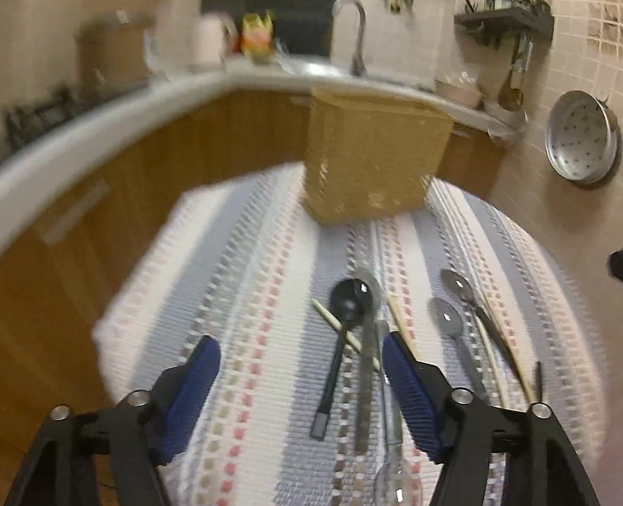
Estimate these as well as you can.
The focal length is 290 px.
Checking: how far is the surface at 413,121 from the surface at 201,102? Answer: 56.7 centimeters
Between the surface at 134,143 and the surface at 310,502, what's the distance? Answer: 51.5 centimeters
Find the distance between the surface at 404,189 and the camera. Answer: 36.3 centimeters
The surface at 518,125 or the surface at 134,143: which one is nearer the camera? Answer: The surface at 134,143
Is it the case that the surface at 413,121 lies farther from the camera than the surface at 201,102? True or false? Answer: False
The surface at 310,502 is how far from the camera? Answer: 13.7 centimeters
Range to the surface at 159,294? Answer: 24.9 centimeters
Kindly provide the distance between the surface at 404,189 and the surface at 518,125. Answer: 81.6 centimeters
